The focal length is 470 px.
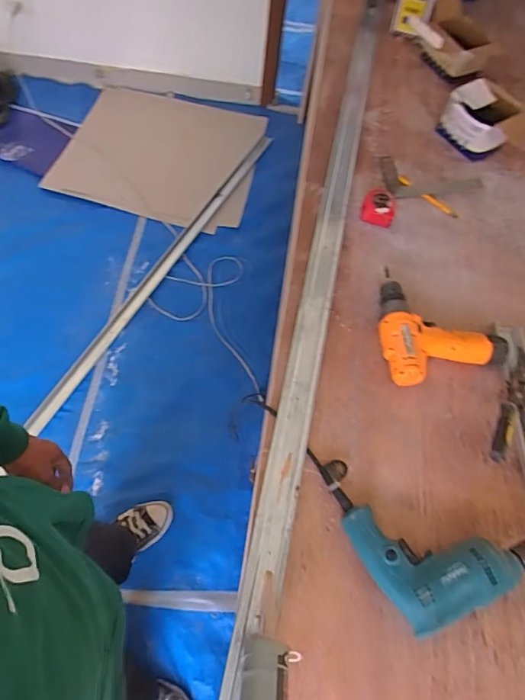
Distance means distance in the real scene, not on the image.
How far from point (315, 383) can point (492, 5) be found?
3.685 feet

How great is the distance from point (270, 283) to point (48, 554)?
1.383 metres

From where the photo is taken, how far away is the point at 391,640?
58.8 cm

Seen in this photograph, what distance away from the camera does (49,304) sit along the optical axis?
155.4 centimetres

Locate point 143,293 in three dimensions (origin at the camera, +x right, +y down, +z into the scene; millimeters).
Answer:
(-405, -190, 1585)

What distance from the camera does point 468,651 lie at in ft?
1.938

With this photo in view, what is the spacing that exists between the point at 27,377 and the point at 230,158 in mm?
1107

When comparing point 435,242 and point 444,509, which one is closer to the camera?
point 444,509

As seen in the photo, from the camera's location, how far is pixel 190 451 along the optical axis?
1367mm

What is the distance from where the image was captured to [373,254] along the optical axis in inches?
33.99

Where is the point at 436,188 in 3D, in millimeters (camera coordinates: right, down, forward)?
(347, -323, 935)

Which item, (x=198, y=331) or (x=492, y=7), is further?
(x=198, y=331)

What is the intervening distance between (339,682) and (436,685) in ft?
0.391

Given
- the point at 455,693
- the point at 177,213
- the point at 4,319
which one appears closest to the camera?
the point at 455,693

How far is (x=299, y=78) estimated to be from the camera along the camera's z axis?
200.6 cm

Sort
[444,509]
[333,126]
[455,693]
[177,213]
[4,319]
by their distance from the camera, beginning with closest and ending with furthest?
1. [455,693]
2. [444,509]
3. [333,126]
4. [4,319]
5. [177,213]

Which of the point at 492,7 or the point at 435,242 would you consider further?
the point at 492,7

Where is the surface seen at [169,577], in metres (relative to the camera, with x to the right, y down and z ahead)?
(-0.246, 0.600, 1.230)

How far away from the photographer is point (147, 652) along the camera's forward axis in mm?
1162

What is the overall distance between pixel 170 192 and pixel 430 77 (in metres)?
0.998

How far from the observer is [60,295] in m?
1.582

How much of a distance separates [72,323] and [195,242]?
0.513m

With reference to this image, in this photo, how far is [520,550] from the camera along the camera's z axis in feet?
1.988
